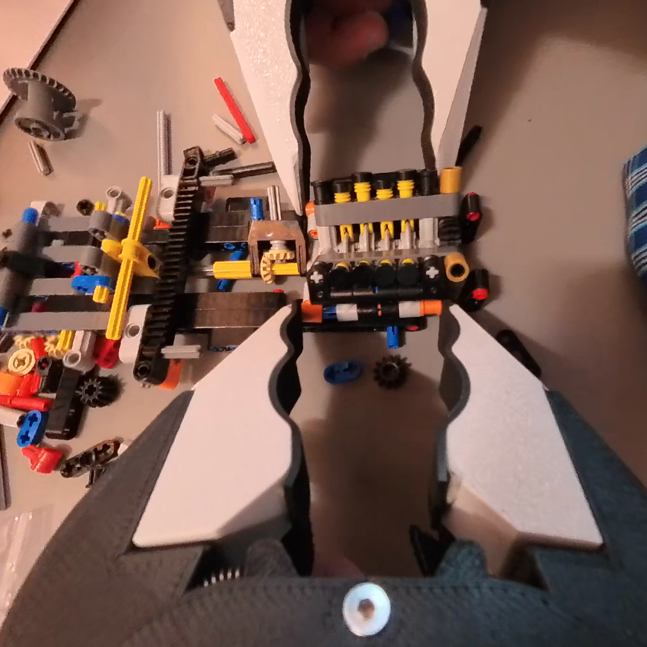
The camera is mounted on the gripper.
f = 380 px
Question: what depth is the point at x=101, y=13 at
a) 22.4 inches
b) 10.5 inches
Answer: b

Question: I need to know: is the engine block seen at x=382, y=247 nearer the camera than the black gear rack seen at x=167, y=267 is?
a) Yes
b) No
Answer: a

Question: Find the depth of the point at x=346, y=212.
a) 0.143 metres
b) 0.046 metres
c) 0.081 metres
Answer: a

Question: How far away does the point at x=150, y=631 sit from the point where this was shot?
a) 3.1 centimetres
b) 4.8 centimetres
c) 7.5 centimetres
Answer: b

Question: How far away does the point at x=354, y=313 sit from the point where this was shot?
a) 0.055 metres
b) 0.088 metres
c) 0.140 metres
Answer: c

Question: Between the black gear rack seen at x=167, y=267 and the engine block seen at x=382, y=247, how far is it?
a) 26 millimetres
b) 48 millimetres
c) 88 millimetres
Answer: c

